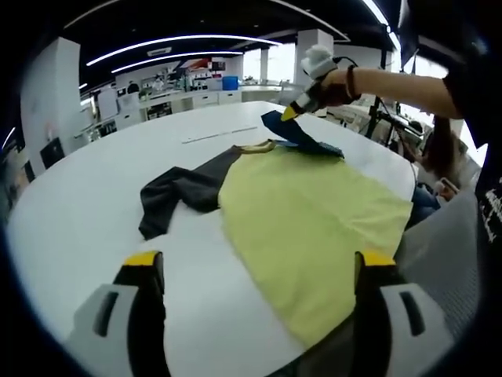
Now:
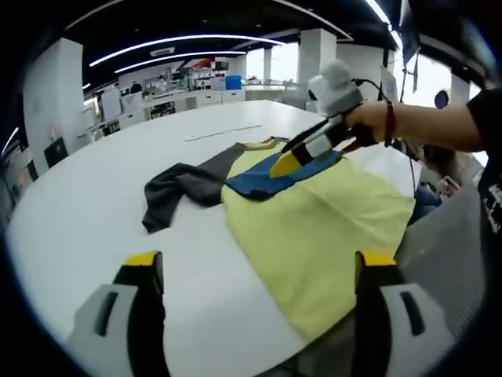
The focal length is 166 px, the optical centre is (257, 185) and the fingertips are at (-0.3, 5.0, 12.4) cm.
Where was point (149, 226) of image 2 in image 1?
[145, 232]
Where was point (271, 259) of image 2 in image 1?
[267, 265]
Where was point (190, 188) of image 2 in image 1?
[187, 193]
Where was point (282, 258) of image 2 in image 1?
[279, 263]
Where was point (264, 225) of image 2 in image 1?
[261, 231]
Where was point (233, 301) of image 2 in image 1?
[230, 306]
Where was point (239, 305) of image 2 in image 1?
[236, 310]
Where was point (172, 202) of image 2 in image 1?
[169, 207]
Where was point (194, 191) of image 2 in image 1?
[191, 196]
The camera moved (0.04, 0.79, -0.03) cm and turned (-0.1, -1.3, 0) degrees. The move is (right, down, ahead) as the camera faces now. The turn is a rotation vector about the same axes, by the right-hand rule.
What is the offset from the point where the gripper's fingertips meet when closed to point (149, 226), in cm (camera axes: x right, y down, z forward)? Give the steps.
Match in image 1: (145, 232)
Lens distortion: too large to triangulate
Depth by eye ≈ 21.3 cm
Right of the camera ≈ -16.9 cm
Down from the camera ≈ 6.4 cm
From the fingertips = (right, down, depth) - fingertips = (-16.9, 6.4, 21.3) - (-0.3, 5.0, 12.4) = (-16.6, 1.4, 8.9) cm
Between the fingers? no
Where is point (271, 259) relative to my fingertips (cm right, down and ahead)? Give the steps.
Match in image 1: (267, 265)
Lens distortion: small
Without the rotation = (267, 265) rotated by (0.1, 1.3, 0) degrees = (271, 265)
Parallax in y = 265 - 259 = 6 px, too small to triangulate
Depth by eye ≈ 19.1 cm
Right of the camera ≈ 1.7 cm
Down from the camera ≈ 9.2 cm
From the fingertips = (right, down, depth) - fingertips = (1.7, 9.2, 19.1) - (-0.3, 5.0, 12.4) = (2.0, 4.2, 6.7) cm
Between the fingers? no
